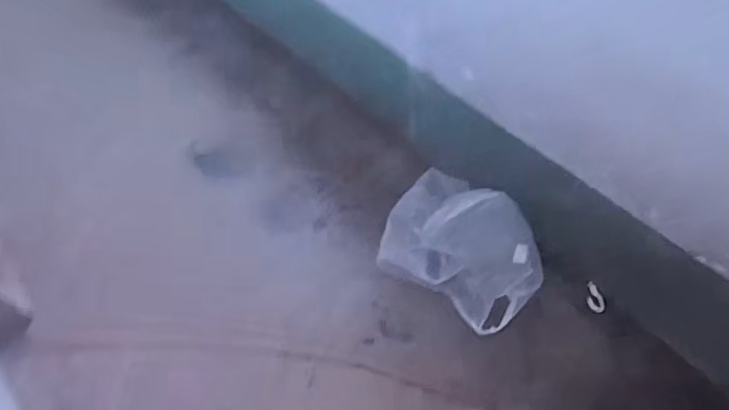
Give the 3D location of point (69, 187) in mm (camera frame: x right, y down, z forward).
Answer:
(-954, -56, 1712)

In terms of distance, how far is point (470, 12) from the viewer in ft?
3.891

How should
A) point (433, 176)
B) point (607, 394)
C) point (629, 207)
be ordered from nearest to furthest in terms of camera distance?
point (629, 207), point (607, 394), point (433, 176)

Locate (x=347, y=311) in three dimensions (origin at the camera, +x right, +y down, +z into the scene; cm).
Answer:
(-4.3, 27.7, 137.7)

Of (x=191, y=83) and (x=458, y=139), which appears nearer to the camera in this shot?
(x=458, y=139)

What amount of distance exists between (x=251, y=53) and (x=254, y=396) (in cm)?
136.1

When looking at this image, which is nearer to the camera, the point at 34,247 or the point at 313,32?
the point at 34,247

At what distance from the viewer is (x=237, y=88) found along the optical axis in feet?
6.707

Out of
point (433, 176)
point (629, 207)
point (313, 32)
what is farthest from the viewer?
point (313, 32)

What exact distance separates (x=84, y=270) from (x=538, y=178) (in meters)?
1.323

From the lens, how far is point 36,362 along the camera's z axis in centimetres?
146.4

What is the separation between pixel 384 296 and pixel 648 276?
2.094ft

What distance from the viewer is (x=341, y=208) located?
1.586 m

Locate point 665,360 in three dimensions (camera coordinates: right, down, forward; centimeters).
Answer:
(72.7, 37.4, 127.8)

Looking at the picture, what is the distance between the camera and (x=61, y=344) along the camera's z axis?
1.513 m

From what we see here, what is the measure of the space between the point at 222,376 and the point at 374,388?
37.2cm

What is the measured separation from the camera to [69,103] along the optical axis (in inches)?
83.11

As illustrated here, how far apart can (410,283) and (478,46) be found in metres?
0.631

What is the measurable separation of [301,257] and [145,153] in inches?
31.11

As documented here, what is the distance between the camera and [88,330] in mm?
1553

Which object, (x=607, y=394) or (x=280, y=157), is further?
(x=280, y=157)

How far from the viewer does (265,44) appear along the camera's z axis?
82.24 inches

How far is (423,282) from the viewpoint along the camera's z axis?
1.428m
